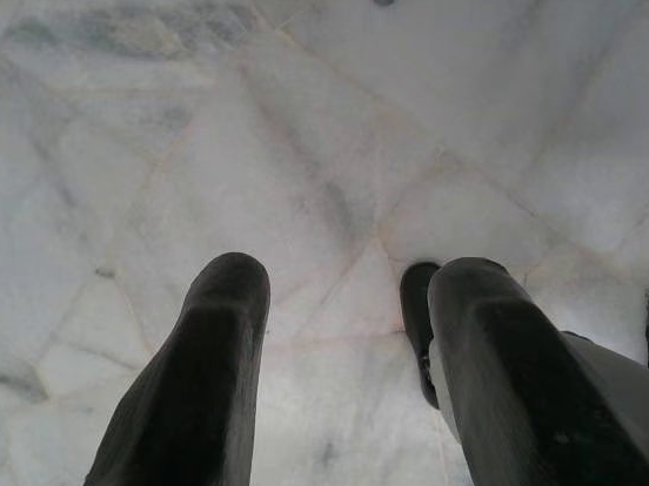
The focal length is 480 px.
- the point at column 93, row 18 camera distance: 67.2 cm
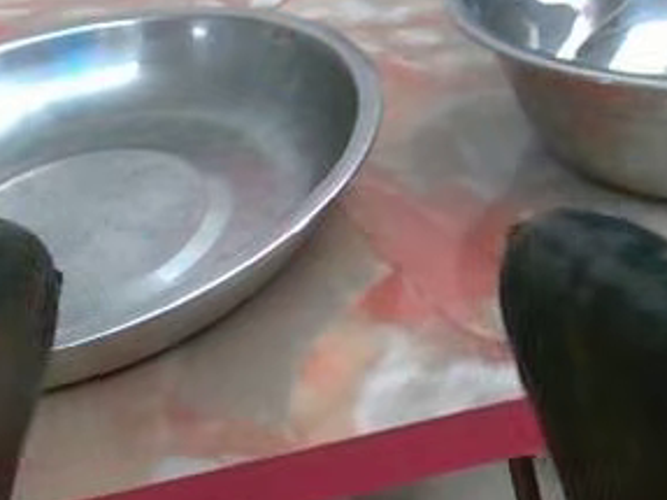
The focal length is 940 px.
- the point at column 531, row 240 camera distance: 9.6 cm
